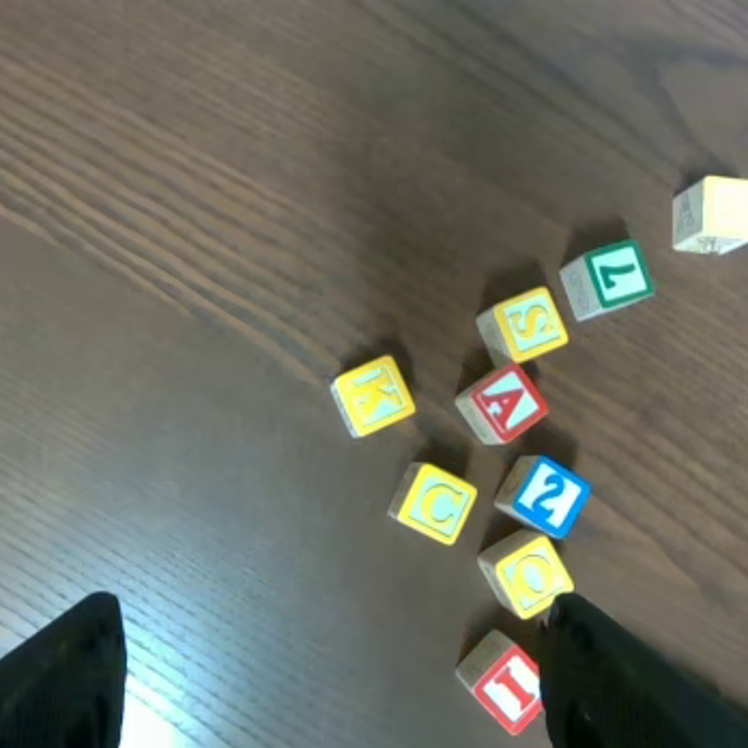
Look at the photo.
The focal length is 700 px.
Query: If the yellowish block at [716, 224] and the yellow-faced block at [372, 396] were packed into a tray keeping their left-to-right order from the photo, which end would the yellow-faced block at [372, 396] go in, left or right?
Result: left
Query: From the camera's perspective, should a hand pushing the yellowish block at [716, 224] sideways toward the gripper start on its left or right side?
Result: right
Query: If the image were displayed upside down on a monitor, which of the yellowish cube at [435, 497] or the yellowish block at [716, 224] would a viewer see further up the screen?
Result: the yellowish cube
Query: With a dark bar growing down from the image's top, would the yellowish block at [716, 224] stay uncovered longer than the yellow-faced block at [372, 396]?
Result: no
